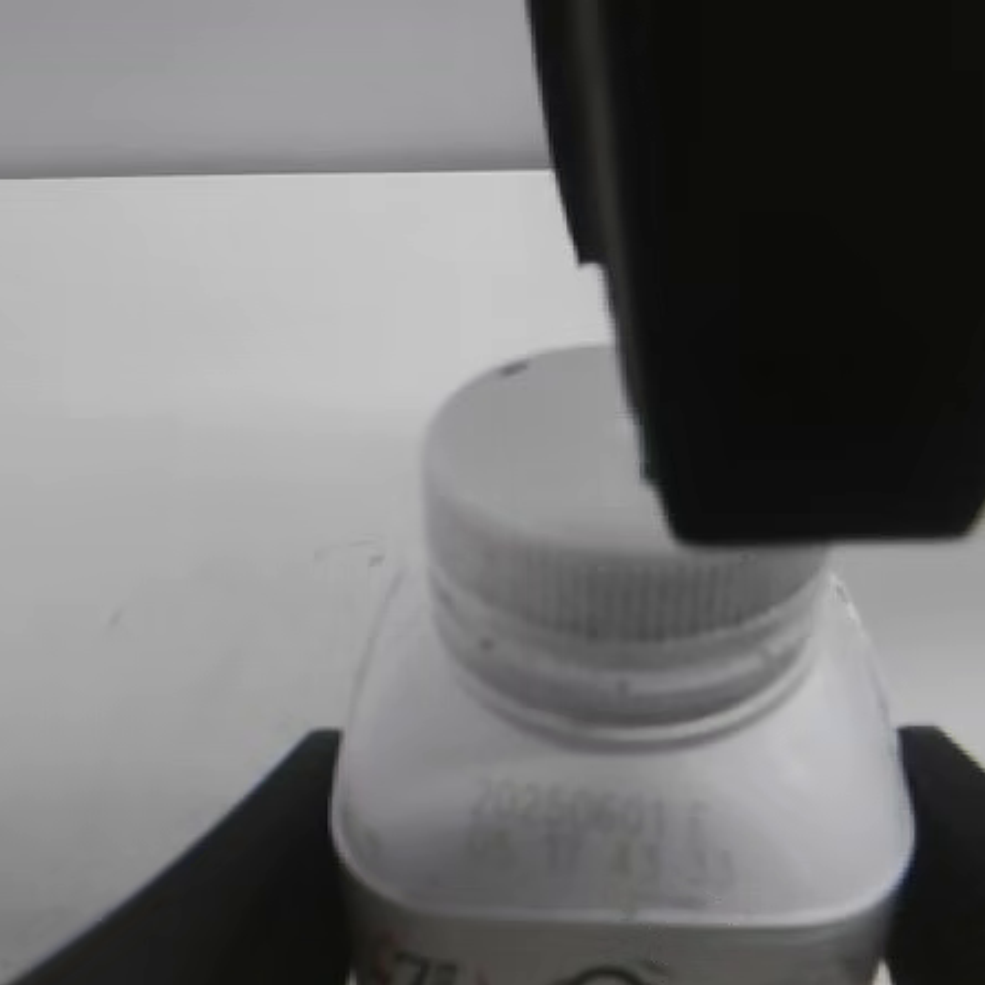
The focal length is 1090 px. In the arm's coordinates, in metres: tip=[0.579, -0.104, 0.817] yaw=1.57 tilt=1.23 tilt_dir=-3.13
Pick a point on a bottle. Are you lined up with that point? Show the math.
Bottle: at (618, 853)
Going straight down, the gripper lands at: (622, 816)
Error right in the image ≈ 0.000 m
Error up in the image ≈ -0.016 m
Image right, in the arm's axes = (cos(yaw), sin(yaw)) = (cos(1.57), sin(1.57)) = (0.001, 1.000)
Image up, in the arm's axes = (-sin(yaw), cos(yaw)) = (-1.000, 0.001)
Move = error right * image right + error up * image up = 0.000 * (0.001, 1.000) + (-0.016) * (-1.000, 0.001) = (0.016, 0.000) m
Target = tip + move = (0.579, -0.104) + (0.016, 0.000) = (0.595, -0.104) m
Distance to move = sqrt(0.016^2 + 0.000^2) = 0.016 m
Lined up (within 0.02 m)? 0.016 < 0.02, so yes
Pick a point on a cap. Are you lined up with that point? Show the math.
Cap: at (552, 521)
Going straight down, the gripper lands at: (622, 816)
Error right in the image ≈ -0.005 m
Error up in the image ≈ -0.001 m
Image right, in the arm's axes = (cos(yaw), sin(yaw)) = (cos(1.57), sin(1.57)) = (0.001, 1.000)
Image up, in the arm's axes = (-sin(yaw), cos(yaw)) = (-1.000, 0.001)
Move = error right * image right + error up * image up = -0.005 * (0.001, 1.000) + (-0.001) * (-1.000, 0.001) = (0.001, -0.005) m
Target = tip + move = (0.579, -0.104) + (0.001, -0.005) = (0.580, -0.109) m
Distance to move = sqrt(0.001^2 + (-0.005)^2) = 0.005 m
Lined up (within 0.02 m)? 0.005 < 0.02, so yes
